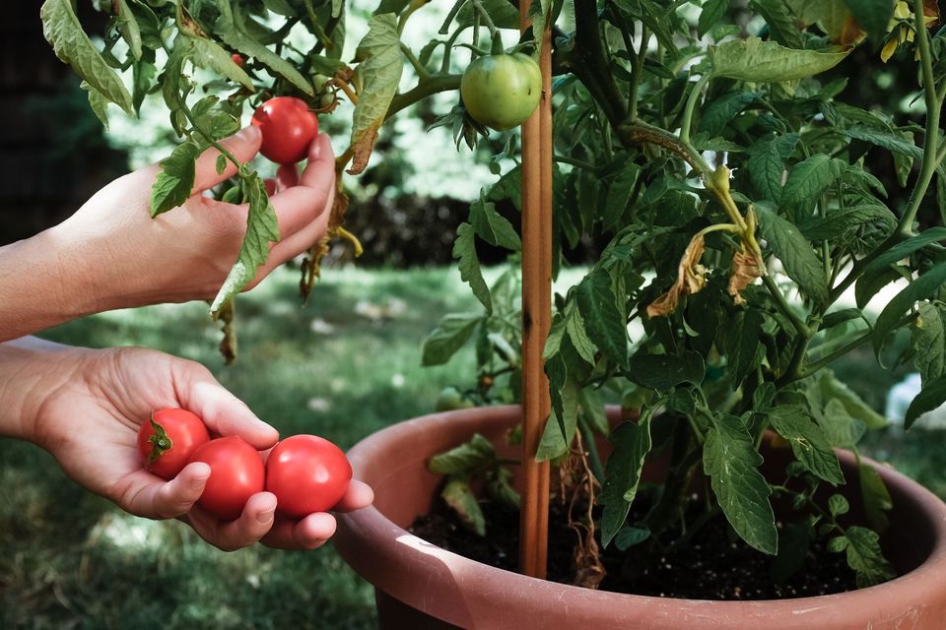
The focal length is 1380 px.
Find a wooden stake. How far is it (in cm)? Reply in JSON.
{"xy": [535, 313], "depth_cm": 96.9}
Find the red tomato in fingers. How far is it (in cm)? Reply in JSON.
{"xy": [306, 474], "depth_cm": 96.8}
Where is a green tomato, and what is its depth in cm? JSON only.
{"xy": [502, 90], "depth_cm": 83.3}
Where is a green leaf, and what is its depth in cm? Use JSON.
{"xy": [375, 86], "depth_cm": 84.4}
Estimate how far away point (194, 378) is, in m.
1.080
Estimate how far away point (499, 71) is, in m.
0.833
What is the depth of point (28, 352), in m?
1.142
